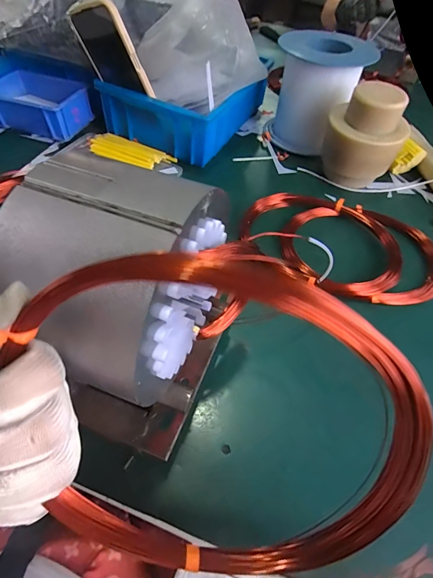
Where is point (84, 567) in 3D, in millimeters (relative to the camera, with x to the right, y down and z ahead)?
(-122, 257, 312)

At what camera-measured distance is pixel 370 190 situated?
0.534m

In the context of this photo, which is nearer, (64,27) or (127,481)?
(127,481)

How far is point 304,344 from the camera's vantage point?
1.124ft

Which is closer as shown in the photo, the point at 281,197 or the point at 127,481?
the point at 127,481

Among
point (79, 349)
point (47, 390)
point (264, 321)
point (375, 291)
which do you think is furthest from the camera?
point (375, 291)

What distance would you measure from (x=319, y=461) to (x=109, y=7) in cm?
55.0

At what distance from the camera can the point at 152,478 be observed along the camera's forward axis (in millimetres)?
283

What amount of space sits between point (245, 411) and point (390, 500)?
0.169 metres

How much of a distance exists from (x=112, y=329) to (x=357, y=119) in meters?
0.454

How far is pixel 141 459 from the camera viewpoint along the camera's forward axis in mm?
289

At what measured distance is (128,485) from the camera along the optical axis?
0.916ft

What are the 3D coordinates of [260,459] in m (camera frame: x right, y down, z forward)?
(0.039, 0.152, 0.301)

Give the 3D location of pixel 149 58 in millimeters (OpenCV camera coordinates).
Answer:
(-96, -332, 485)

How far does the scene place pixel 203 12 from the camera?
0.444 metres

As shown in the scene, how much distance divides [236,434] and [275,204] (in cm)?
31.6

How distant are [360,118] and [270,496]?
0.475m

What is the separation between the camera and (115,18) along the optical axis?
1.386 feet

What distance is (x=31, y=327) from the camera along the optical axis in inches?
5.77

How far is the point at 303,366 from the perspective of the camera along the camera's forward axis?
0.335 meters

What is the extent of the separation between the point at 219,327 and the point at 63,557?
0.265 metres

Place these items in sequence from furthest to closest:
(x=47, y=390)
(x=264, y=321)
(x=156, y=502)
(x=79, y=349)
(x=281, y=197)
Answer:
1. (x=281, y=197)
2. (x=264, y=321)
3. (x=156, y=502)
4. (x=79, y=349)
5. (x=47, y=390)
